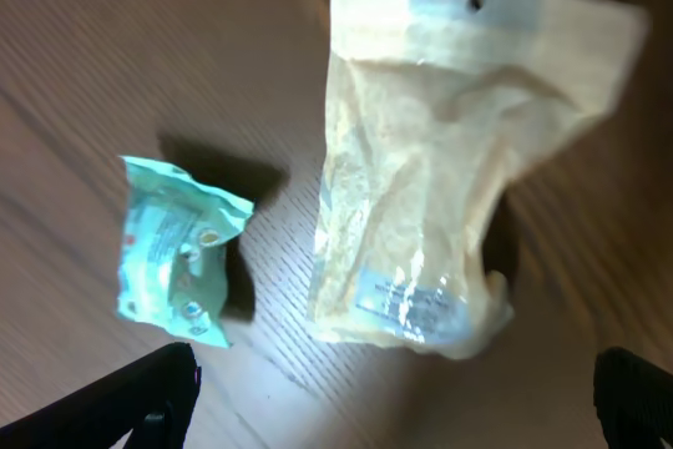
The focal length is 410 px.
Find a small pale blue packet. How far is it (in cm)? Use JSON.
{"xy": [185, 218], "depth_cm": 22.4}
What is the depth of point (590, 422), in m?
0.284
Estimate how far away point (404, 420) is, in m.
0.299
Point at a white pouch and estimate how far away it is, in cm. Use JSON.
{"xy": [466, 86], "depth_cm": 20.6}
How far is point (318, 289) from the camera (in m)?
0.267
